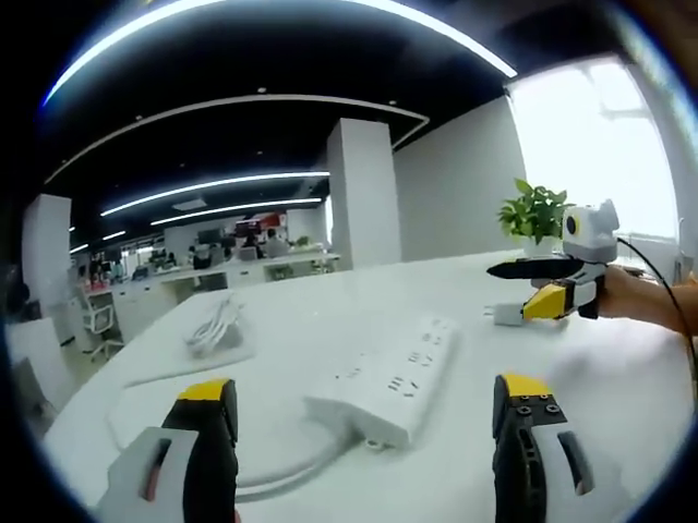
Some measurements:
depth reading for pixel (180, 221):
399 cm.
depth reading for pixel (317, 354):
29 cm.
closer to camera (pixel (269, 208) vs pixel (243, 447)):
Pixel (243, 447).
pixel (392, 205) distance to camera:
339 cm.
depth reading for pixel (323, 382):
17 cm.
